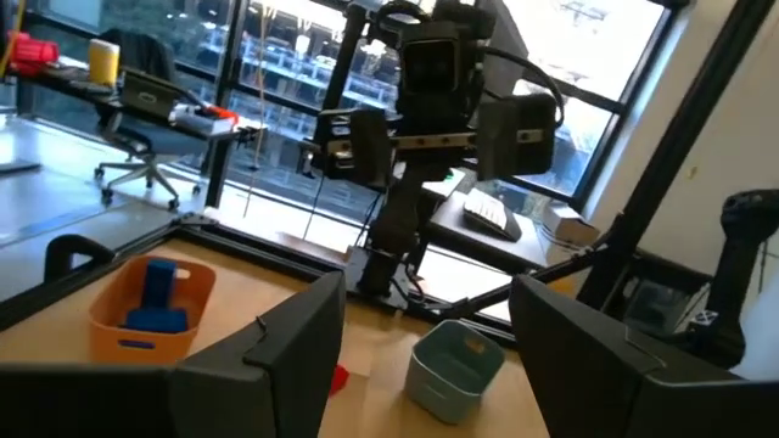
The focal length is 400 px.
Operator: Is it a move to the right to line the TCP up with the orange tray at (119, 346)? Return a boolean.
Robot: False
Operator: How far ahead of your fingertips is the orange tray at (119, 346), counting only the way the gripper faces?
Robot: 22.5 centimeters
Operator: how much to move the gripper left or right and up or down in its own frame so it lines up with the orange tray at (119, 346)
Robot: Left: 28.3 centimeters and down: 19.3 centimeters
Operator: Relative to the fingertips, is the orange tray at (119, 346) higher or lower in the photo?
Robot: Lower
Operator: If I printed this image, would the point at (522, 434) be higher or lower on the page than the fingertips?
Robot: Lower
